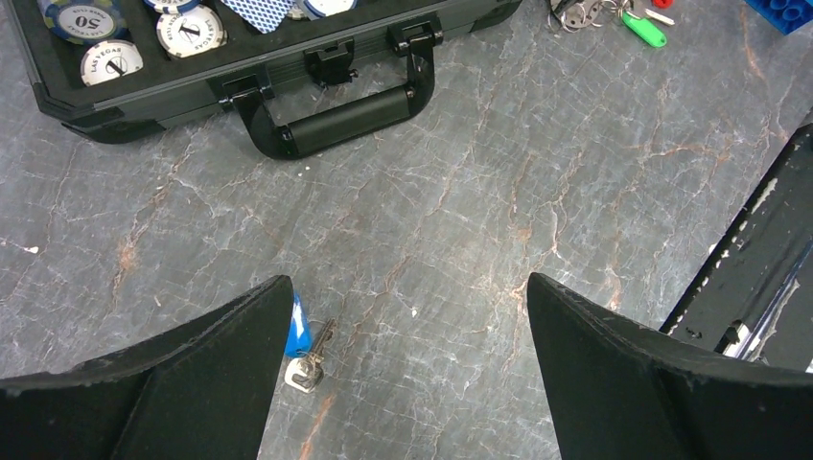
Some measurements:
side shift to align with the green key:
211 mm right
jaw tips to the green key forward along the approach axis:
297 mm
